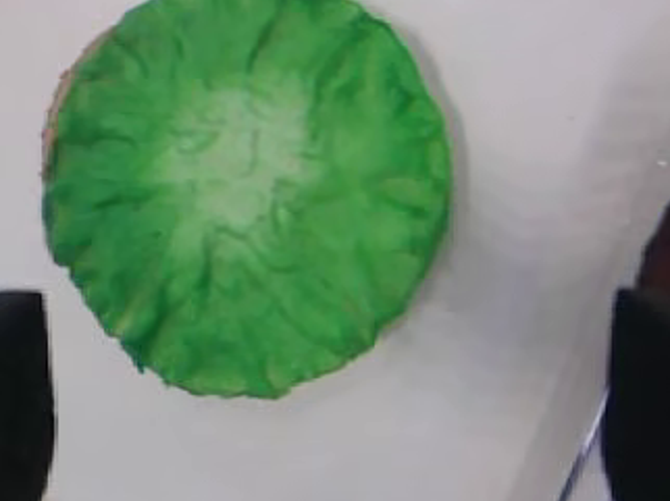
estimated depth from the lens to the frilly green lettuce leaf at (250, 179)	29.2 cm
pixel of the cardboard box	no cardboard box visible
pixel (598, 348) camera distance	30.5 cm
